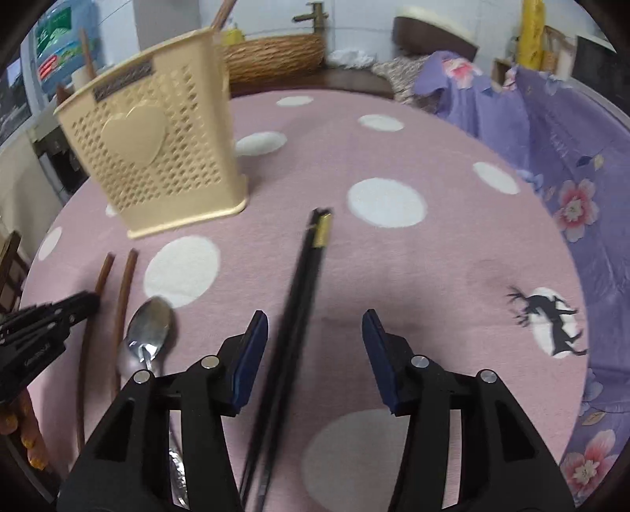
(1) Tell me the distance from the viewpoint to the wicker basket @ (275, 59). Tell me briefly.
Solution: Close to 18.9 inches.
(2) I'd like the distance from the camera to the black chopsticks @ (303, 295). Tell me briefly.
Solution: Estimated at 6.1 inches.
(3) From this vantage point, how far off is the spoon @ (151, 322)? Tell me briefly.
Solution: Estimated at 5.2 inches.
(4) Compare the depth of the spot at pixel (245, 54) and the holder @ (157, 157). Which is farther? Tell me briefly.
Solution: The spot at pixel (245, 54), I'd say.
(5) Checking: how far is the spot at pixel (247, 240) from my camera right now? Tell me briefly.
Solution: The depth is 7.3 inches.
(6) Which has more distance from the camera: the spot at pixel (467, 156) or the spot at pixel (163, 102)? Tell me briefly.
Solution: I think the spot at pixel (467, 156).
